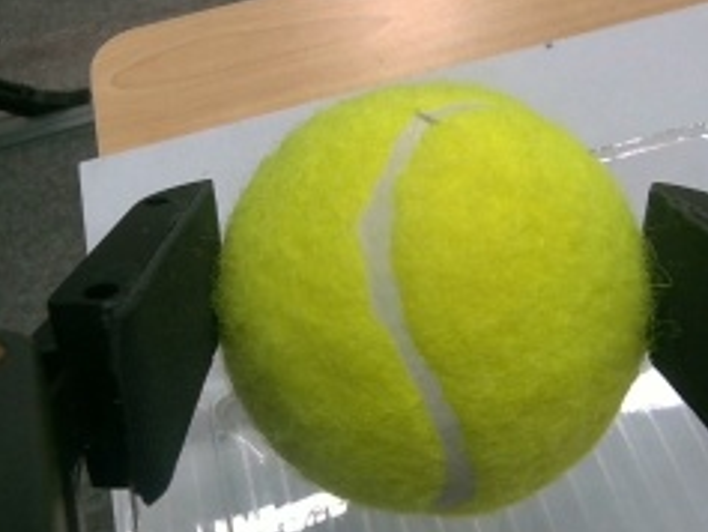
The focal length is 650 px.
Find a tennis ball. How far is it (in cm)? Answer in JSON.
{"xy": [434, 276], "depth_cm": 8.4}
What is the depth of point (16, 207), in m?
1.09
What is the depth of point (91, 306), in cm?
7.4
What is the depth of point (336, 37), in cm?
31.6
